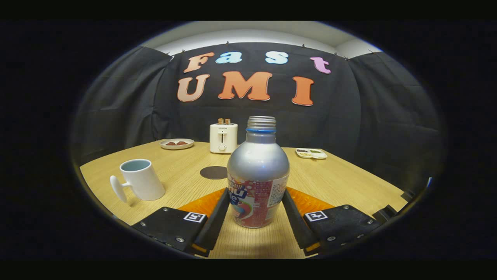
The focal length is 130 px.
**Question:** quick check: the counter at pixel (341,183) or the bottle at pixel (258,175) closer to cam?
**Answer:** the bottle

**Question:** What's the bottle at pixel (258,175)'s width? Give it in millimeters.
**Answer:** 62mm

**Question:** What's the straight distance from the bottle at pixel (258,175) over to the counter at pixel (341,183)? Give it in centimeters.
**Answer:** 36.1cm

